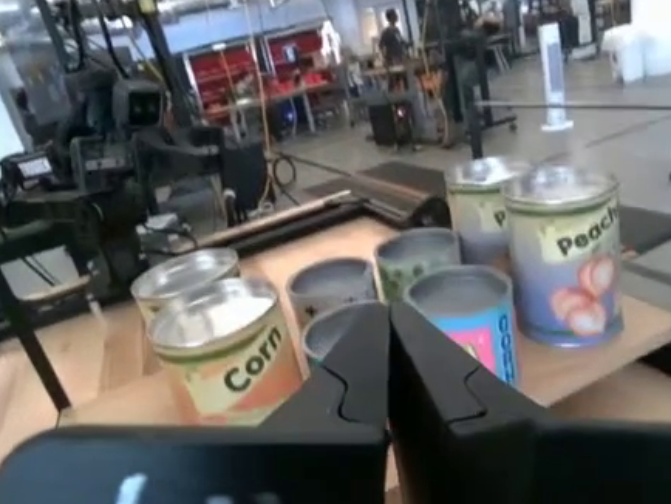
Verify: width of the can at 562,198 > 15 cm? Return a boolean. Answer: false
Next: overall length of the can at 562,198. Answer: It comes to about 11.9 cm.
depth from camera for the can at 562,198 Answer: Estimated at 29.1 cm.
